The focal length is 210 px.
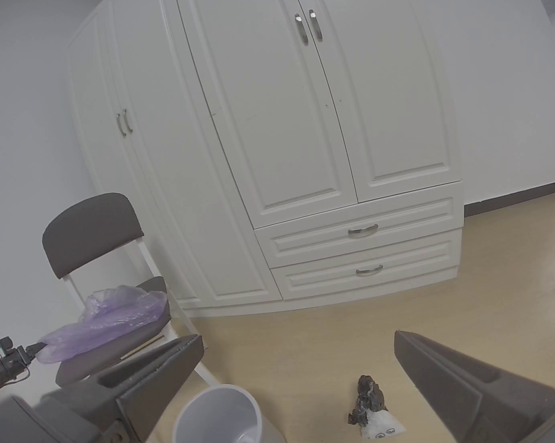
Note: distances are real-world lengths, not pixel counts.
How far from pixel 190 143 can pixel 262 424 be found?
0.858 meters

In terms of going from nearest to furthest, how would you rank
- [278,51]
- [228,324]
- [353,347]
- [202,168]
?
[278,51]
[353,347]
[202,168]
[228,324]

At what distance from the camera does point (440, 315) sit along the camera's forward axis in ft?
1.948

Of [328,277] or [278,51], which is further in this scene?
[328,277]

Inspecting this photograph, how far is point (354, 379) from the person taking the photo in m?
0.522

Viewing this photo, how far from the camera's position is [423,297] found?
2.315ft

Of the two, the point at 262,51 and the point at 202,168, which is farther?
the point at 202,168

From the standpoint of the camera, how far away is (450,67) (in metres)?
0.826

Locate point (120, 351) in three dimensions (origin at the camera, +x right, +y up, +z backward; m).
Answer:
(-0.371, -0.292, -0.364)

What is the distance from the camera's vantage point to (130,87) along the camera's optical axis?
680 millimetres

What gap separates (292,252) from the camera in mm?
807

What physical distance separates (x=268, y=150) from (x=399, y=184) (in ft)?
1.495

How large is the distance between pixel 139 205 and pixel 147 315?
2.092 ft

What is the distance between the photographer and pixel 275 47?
55.1cm

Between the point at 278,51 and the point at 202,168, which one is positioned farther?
the point at 202,168

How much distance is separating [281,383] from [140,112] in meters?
1.156

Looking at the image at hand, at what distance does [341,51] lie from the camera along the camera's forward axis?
0.517 m

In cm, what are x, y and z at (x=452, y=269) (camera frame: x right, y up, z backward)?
(74.0, -19.8, -69.0)

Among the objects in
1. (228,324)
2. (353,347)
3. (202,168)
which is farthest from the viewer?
(228,324)

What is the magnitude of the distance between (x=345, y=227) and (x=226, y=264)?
0.530 m

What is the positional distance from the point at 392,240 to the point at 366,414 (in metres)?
0.572

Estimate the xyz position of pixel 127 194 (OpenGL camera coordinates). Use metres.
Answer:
(-0.715, 0.135, -0.872)

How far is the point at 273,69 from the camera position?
0.580 metres
